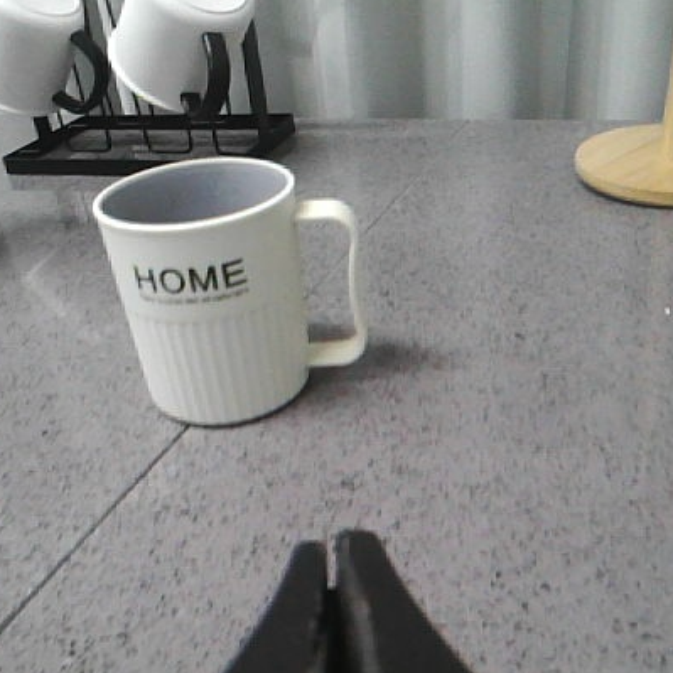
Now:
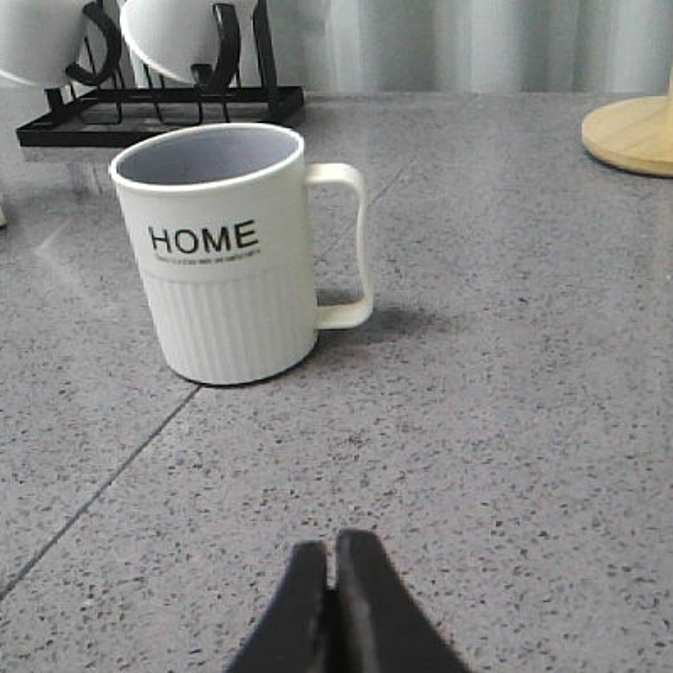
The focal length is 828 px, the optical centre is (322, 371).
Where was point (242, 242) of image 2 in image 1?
[230, 281]
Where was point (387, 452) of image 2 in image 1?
[381, 497]
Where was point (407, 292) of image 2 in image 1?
[401, 326]
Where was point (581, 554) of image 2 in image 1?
[584, 607]
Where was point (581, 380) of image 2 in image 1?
[580, 420]
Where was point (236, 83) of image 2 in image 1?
[226, 110]
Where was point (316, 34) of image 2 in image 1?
[304, 59]
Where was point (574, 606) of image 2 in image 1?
[578, 665]
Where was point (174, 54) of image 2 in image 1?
[163, 82]
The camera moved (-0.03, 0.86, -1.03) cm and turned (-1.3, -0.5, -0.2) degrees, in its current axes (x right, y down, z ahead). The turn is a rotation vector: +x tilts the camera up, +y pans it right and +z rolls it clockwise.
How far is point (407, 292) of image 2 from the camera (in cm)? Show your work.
Match in image 1: (401, 326)
Lens distortion: small
With the camera's turn undone = (401, 326) rotated by (1.3, 0.5, 0.2) degrees = (409, 307)
Disparity in y = 307 - 292 = 15 px
Pixels from centre = 307 - 371 = -64 px
Depth = (focal length × move down - pixels from centre × move ahead) / disparity = (828 × 0.86 - (-64) × (-1.03)) / 15 = (712.08 - 65.92) / 15 = 646.16 / 15 = 43.1 cm
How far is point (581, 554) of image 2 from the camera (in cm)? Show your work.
Match in image 1: (584, 607)
Lens distortion: small
With the camera's turn undone = (584, 607) rotated by (1.3, 0.5, 0.2) degrees = (590, 588)
Disparity in y = 588 - 554 = 34 px
Pixels from centre = 588 - 371 = 217 px
Depth = (focal length × move down - pixels from centre × move ahead) / disparity = (828 × 0.86 - 217 × (-1.03)) / 34 = (712.08 - (-223.51)) / 34 = 935.59 / 34 = 27.5 cm
